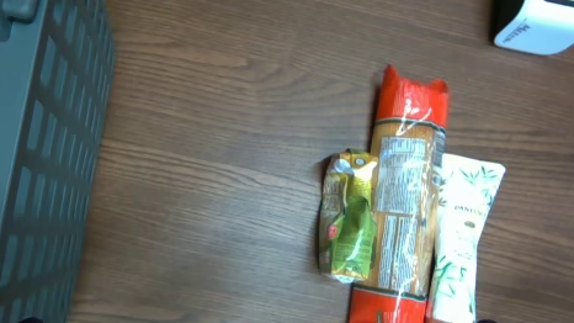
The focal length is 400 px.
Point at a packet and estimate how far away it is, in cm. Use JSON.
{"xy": [347, 227], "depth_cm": 38.9}
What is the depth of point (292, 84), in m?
0.45
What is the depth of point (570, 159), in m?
0.48
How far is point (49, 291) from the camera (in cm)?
29.8
